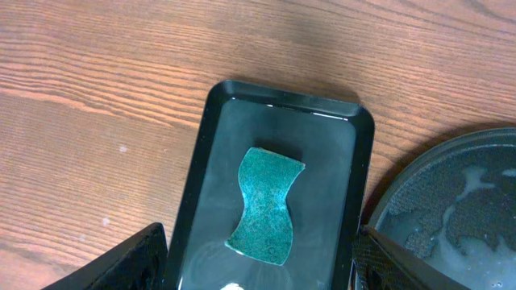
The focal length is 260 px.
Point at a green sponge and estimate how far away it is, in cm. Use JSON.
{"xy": [266, 205], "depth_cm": 28.3}
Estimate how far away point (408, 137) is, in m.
0.319
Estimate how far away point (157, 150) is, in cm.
33.3
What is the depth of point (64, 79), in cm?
35.8
